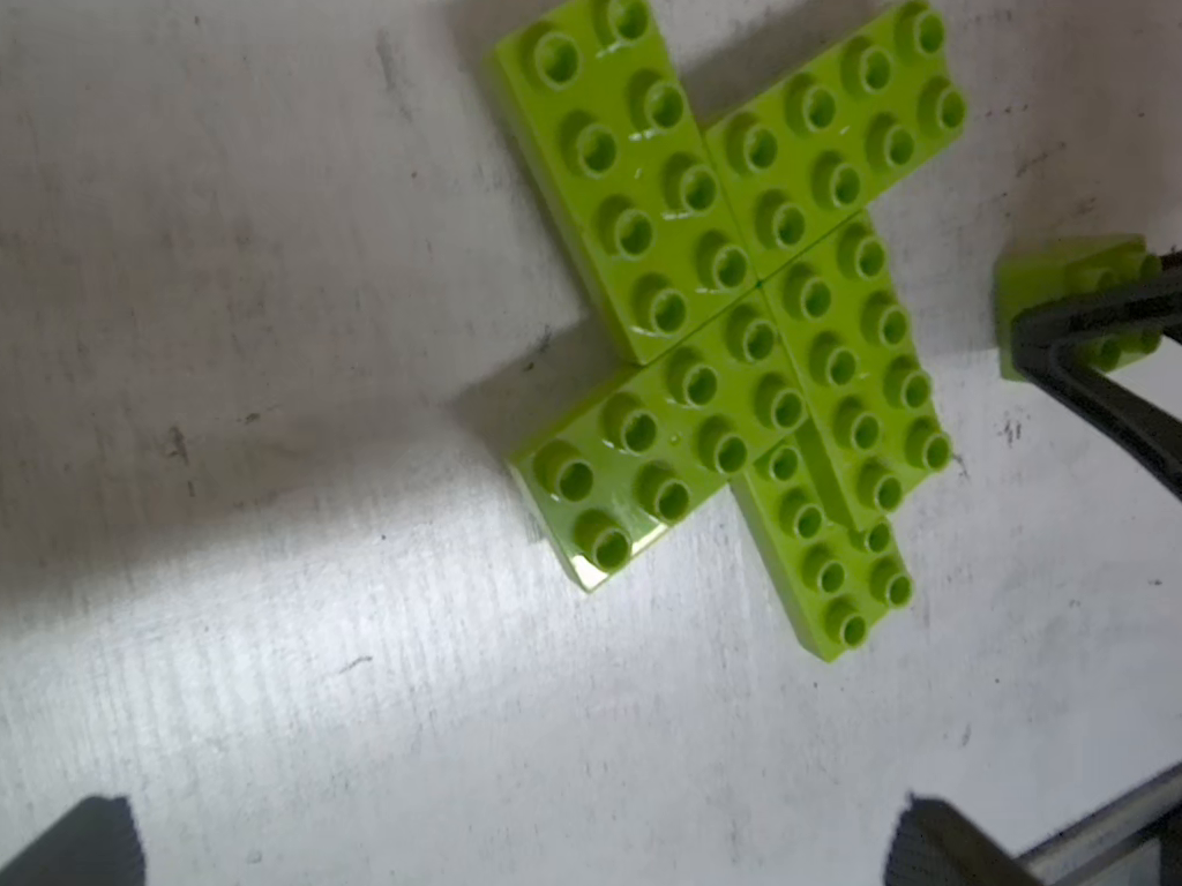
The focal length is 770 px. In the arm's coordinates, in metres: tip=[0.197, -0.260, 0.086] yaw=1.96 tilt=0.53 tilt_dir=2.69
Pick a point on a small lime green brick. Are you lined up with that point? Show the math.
Small lime green brick: at (1054, 271)
Spot straight below the gripper: (376, 618)
Gap right in the image ≈ 0.175 m
Gap up in the image ≈ 0.068 m
Image right, in the arm's axes = (cos(yaw), sin(yaw)) = (cos(1.96), sin(1.96)) = (-0.379, 0.925)
Image up, in the arm's axes = (-sin(yaw), cos(yaw)) = (-0.925, -0.379)
Move = gap right × image right + gap up × image up = 0.175 × (-0.379, 0.925) + 0.068 × (-0.925, -0.379) = (-0.129, 0.136) m
New position = tip + move = (0.197, -0.260) + (-0.129, 0.136) = (0.068, -0.124) m
Length of the move = √((-0.129)² + 0.136²) = 0.187 m
Lined up (within 0.02 m)? 0.187 ≥ 0.02, so no
